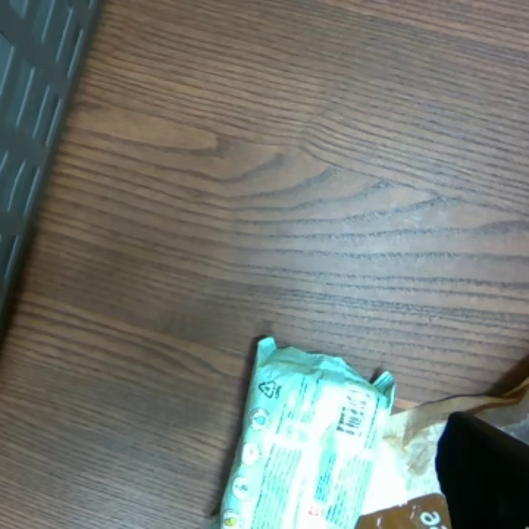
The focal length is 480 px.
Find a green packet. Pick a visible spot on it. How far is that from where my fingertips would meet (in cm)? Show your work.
Where the fingertips would meet: at (198, 434), depth ~ 9.5 cm
Green packet: at (316, 412), depth ~ 25.8 cm
Forward = object depth - fingertip depth = 25.8 - 9.5 = 16.3 cm
Right of the fingertips ~ 6.3 cm
Down from the fingertips ~ 4.6 cm
Straight-line distance = sqrt(forward**2 + right**2 + down**2) = sqrt(16.3**2 + 6.3**2 + 4.6**2) = 18.1 cm
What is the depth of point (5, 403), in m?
0.296
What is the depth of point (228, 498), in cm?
26.1
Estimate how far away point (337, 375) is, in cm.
26.4
